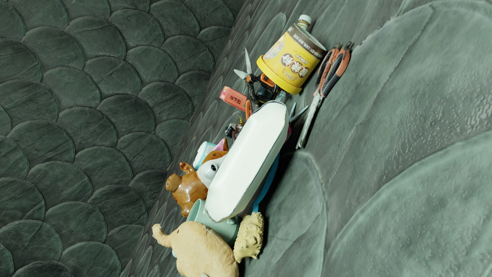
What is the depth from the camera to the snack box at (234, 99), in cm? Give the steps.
Edge pixels: (221, 91), (245, 104)
Actual size parallel to the image plane ~ 8.4 cm
Size in pixels = sqrt((245 - 221)**2 + (104 - 91)**2) = 27 px
Focal length ~ 350 px
Depth = focal length * actual size / size in pixels = 350 * 8.4 / 27 = 108.9 cm
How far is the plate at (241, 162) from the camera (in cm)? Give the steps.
Edge pixels: (281, 102), (214, 221)
Actual size parallel to the image plane ~ 26.9 cm
Size in pixels = sqrt((281 - 214)**2 + (221 - 102)**2) = 137 px
Depth = focal length * actual size / size in pixels = 350 * 26.9 / 137 = 68.7 cm
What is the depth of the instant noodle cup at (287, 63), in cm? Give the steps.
Edge pixels: (312, 36), (272, 81)
Actual size parallel to the image plane ~ 13.2 cm
Size in pixels = sqrt((312 - 272)**2 + (81 - 36)**2) = 60 px
Depth = focal length * actual size / size in pixels = 350 * 13.2 / 60 = 77.0 cm
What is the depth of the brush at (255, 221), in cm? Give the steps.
Edge pixels: (279, 152), (251, 257)
Actual size parallel to the image plane ~ 21.2 cm
Size in pixels = sqrt((279 - 251)**2 + (257 - 152)**2) = 109 px
Depth = focal length * actual size / size in pixels = 350 * 21.2 / 109 = 68.1 cm
